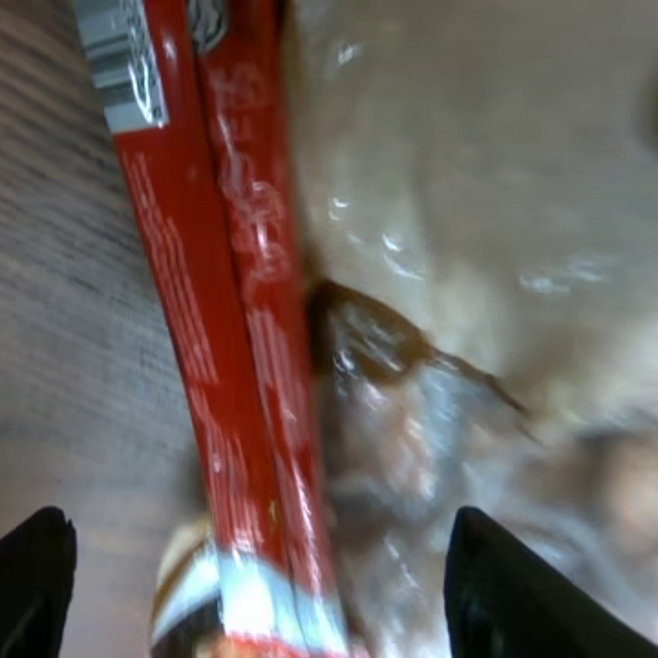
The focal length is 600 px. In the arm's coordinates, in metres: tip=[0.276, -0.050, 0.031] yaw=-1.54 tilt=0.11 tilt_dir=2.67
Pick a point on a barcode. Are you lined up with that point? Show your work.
Barcode: pixel (114, 48)
Going straight down, the gripper lands at: (252, 470)
Error right in the image ≈ -0.019 m
Error up in the image ≈ 0.070 m
Image right, in the arm's axes = (cos(yaw), sin(yaw)) = (cos(-1.54), sin(-1.54)) = (0.031, -1.000)
Image up, in the arm's axes = (-sin(yaw), cos(yaw)) = (1.000, 0.031)
Move = error right * image right + error up * image up = -0.019 * (0.031, -1.000) + 0.070 * (1.000, 0.031) = (0.069, 0.021) m
Goal = tip + move = (0.276, -0.050) + (0.069, 0.021) = (0.345, -0.029) m
Distance to move = sqrt(0.069^2 + 0.021^2) = 0.072 m
Lined up (within 0.02 m)? 0.072 >= 0.02, so no
